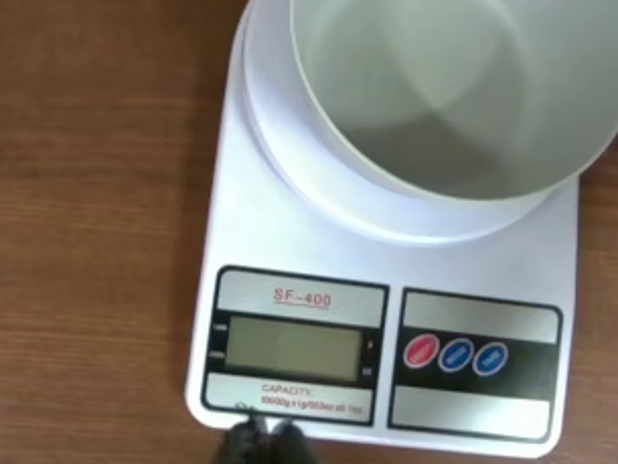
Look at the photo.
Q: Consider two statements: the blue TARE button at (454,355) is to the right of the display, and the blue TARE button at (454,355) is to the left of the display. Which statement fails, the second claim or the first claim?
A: the second claim
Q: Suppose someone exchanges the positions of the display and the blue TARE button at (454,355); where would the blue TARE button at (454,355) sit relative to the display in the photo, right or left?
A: left
